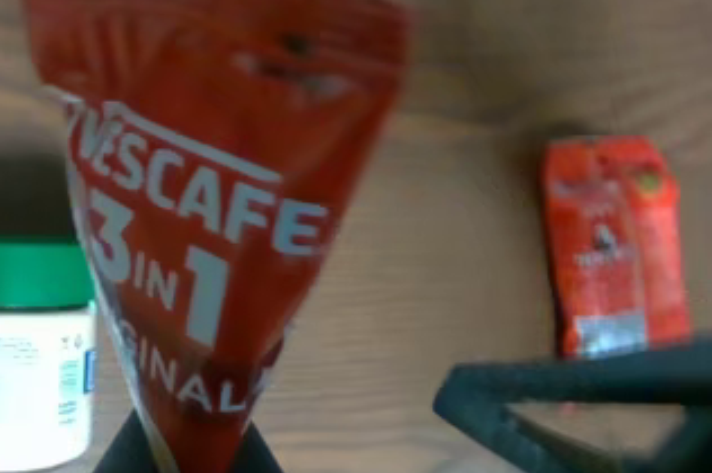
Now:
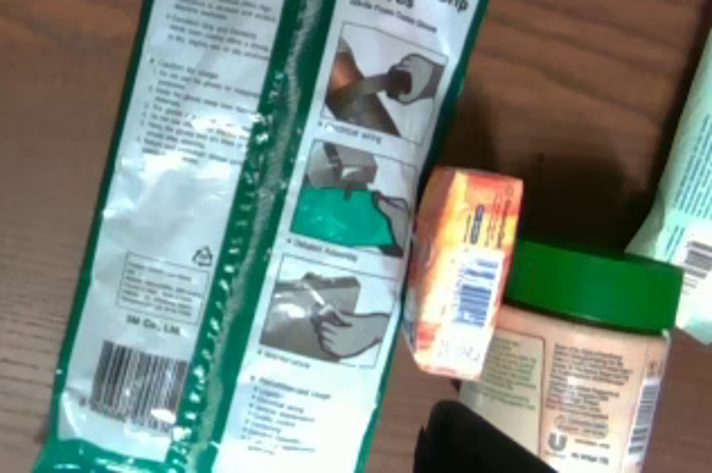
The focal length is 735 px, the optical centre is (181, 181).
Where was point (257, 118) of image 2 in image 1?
out of view
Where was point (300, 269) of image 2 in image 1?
out of view
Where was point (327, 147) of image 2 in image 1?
out of view
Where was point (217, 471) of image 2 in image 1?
out of view
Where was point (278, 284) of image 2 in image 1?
out of view
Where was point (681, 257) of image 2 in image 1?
hidden
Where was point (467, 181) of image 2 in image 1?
out of view
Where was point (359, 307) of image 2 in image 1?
out of view
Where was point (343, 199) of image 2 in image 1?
out of view
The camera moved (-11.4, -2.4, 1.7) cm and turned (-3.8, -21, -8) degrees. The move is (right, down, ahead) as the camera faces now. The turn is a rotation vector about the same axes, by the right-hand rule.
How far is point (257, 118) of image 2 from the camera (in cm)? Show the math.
Match in image 1: out of view, so can't triangulate
Depth ~ 29.2 cm
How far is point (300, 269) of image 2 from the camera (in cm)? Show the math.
Match in image 1: out of view, so can't triangulate
Depth ~ 29.5 cm
